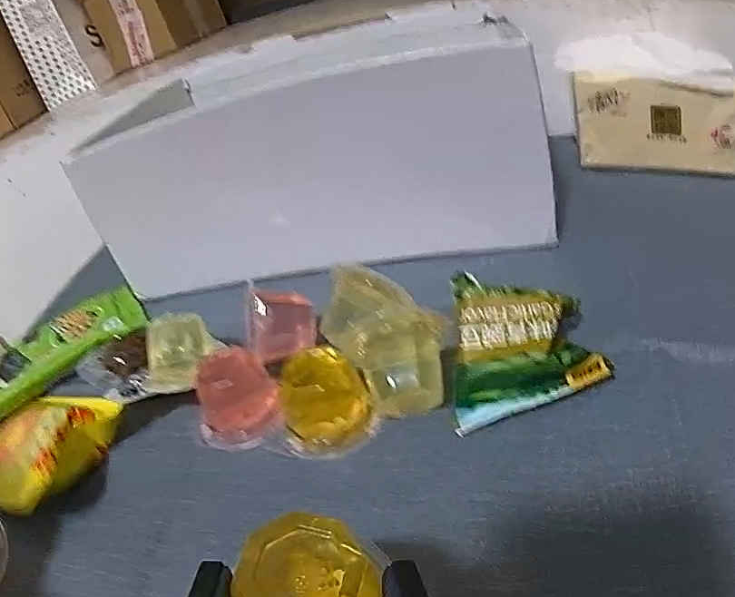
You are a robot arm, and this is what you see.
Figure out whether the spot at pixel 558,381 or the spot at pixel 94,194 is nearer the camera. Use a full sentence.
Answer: In the depth comparison of the spot at pixel 94,194 and the spot at pixel 558,381, the closer one is the spot at pixel 558,381.
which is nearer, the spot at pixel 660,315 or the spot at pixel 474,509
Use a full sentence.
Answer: The spot at pixel 660,315 and the spot at pixel 474,509 differ in depth, and the closer of them is the spot at pixel 474,509.
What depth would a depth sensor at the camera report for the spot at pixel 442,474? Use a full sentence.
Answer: The camera sees the spot at pixel 442,474 at a depth of 200 millimeters.
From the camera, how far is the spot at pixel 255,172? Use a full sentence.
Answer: Seen from the camera, the spot at pixel 255,172 lies at a depth of 309 millimeters.
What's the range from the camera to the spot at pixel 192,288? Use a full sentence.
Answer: The estimated depth of the spot at pixel 192,288 from the camera is 365 millimeters.
